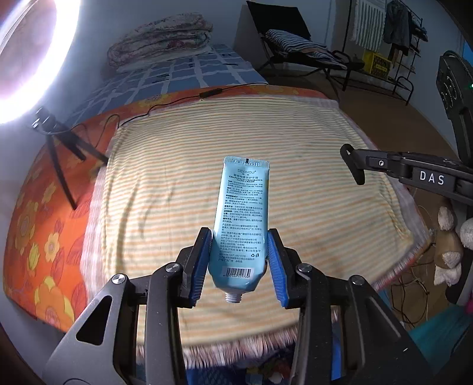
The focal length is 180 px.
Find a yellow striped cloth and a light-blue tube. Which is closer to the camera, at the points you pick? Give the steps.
Yellow striped cloth: pixel (343, 227), depth ≈ 23.5 cm
Light-blue tube: pixel (237, 262), depth ≈ 9.8 cm
Depths: 9.8 < 23.5
Closer: light-blue tube
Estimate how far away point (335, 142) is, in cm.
35.2
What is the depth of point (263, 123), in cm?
37.5
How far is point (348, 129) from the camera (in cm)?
39.8
